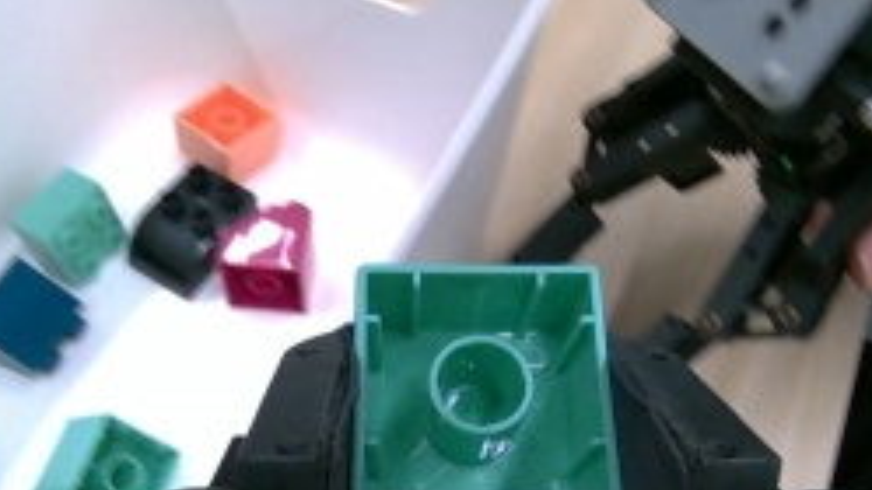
How wide does the green brick at (71, 229) measure in cm?
around 3.6 centimetres
How far does the green brick at (71, 229) lie from the point of view of this shot in cm?
around 28.1 centimetres
